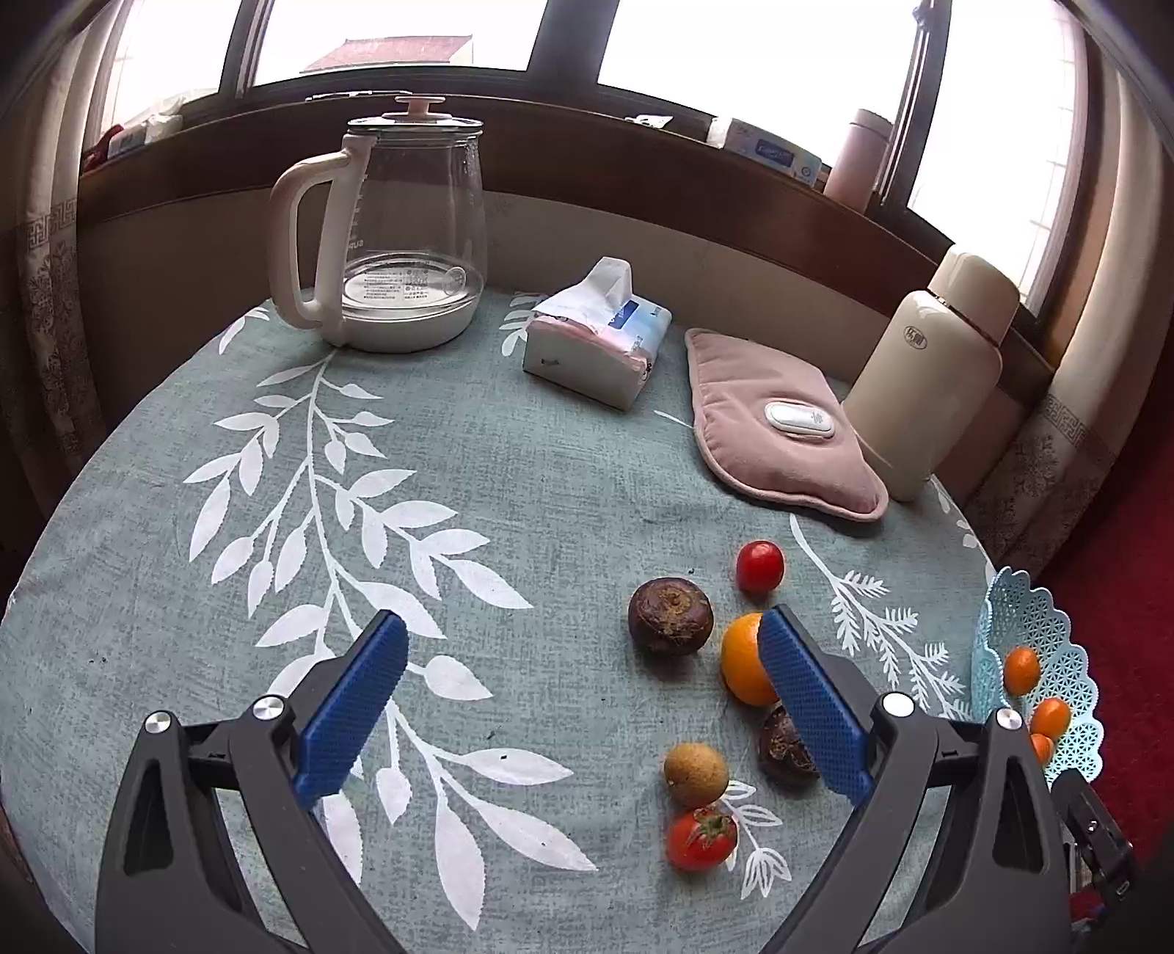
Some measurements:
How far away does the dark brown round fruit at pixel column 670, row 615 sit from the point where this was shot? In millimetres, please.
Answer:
193 mm
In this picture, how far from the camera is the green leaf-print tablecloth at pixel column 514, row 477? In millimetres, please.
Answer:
256 mm
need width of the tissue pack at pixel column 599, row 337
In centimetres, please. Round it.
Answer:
10 cm
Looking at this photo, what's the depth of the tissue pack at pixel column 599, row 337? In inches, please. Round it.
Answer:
12 in
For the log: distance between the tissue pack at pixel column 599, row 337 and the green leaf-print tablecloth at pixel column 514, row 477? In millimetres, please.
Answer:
128 mm
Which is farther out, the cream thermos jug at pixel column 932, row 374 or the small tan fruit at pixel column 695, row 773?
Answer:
The cream thermos jug
